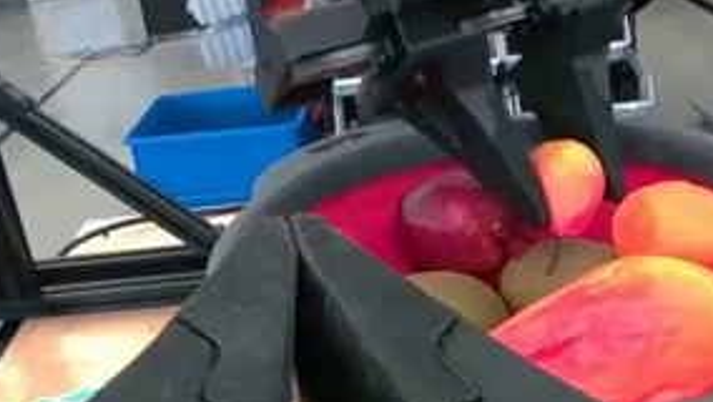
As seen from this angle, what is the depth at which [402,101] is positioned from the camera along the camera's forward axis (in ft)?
1.047

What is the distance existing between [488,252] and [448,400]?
0.272m

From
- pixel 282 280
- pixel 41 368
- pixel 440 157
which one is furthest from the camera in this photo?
pixel 41 368

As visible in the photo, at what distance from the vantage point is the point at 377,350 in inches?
2.79

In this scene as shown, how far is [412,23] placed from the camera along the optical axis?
0.298 meters

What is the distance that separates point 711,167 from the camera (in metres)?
0.320

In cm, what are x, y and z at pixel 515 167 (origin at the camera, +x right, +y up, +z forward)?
(5.5, 1.3, 30.5)

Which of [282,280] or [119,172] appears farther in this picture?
[119,172]

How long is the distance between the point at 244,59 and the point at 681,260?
2.621 m

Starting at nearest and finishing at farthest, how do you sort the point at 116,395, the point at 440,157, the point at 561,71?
the point at 116,395 < the point at 561,71 < the point at 440,157

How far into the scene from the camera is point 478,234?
0.332 metres

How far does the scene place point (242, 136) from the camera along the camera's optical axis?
90.07 inches

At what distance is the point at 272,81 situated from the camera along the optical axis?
302 millimetres

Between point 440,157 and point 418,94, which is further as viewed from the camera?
point 440,157

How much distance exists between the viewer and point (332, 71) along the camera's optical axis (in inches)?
11.57

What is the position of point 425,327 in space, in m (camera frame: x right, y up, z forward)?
(0.006, -0.011, 0.076)

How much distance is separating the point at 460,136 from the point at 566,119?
4.9 centimetres

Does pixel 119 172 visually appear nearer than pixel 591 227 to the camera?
No

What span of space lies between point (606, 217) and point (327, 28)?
130mm

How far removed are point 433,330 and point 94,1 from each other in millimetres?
5247

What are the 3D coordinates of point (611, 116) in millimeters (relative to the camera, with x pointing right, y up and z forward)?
(94, 33, 326)

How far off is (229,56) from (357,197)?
254.4 centimetres

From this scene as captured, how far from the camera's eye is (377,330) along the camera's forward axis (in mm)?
75
